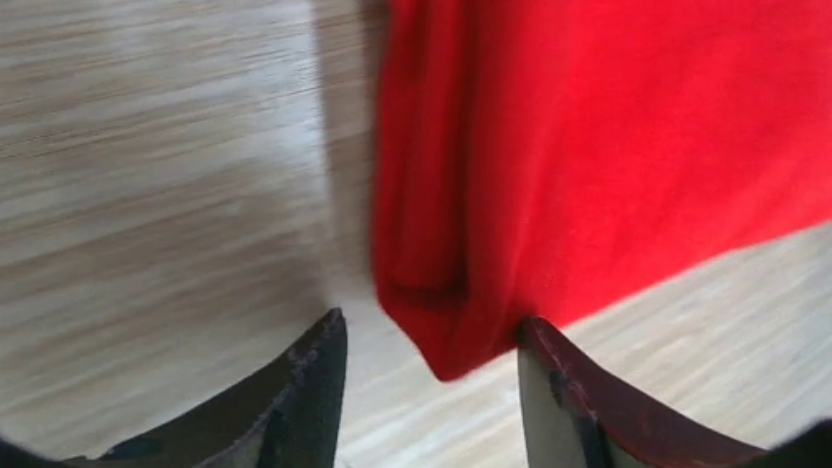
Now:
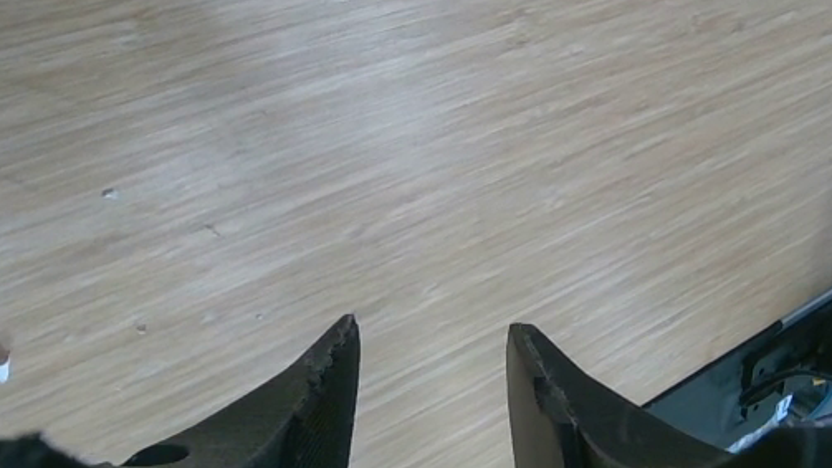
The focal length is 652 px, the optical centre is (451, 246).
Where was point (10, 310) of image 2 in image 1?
out of view
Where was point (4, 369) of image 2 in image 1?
out of view
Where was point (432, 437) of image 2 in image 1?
out of view
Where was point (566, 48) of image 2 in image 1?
hidden
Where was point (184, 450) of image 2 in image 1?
on the gripper
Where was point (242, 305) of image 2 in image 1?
out of view
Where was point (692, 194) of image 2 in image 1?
out of view
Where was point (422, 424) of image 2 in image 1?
out of view
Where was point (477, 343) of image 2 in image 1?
out of view
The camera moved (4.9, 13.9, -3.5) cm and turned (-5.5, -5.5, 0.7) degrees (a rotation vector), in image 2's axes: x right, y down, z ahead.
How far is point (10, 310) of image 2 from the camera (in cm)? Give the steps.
Match in image 1: out of view, so can't triangulate
Estimated depth ≈ 21.8 cm
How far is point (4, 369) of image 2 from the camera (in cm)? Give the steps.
Match in image 1: out of view, so can't triangulate
Estimated depth ≈ 22.4 cm
